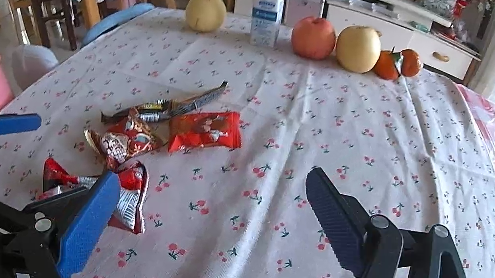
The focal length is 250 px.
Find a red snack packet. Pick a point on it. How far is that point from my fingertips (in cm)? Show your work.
Where the fingertips would meet: pixel (217, 173), depth ~ 12.9 cm
Red snack packet: pixel (194, 130), depth ~ 23.6 cm
Ahead = object depth - fingertip depth = 23.6 - 12.9 = 10.7 cm
Right of the fingertips ~ -2.1 cm
Down from the fingertips ~ -1.3 cm
Total distance = sqrt(ahead**2 + right**2 + down**2) = sqrt(10.7**2 + (-2.1)**2 + (-1.3)**2) = 11.0 cm
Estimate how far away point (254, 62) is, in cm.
37.3
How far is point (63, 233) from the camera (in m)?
0.063
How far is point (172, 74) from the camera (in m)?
0.349
